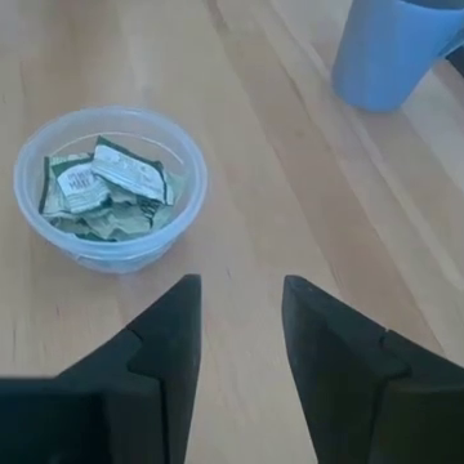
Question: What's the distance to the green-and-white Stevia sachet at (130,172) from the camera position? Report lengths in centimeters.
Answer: about 24.7 centimeters

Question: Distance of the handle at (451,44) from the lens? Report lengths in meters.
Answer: about 0.340 meters

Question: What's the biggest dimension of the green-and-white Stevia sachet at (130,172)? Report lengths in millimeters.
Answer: about 48 millimeters

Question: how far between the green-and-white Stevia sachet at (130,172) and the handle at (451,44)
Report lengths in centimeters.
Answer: about 28.8 centimeters

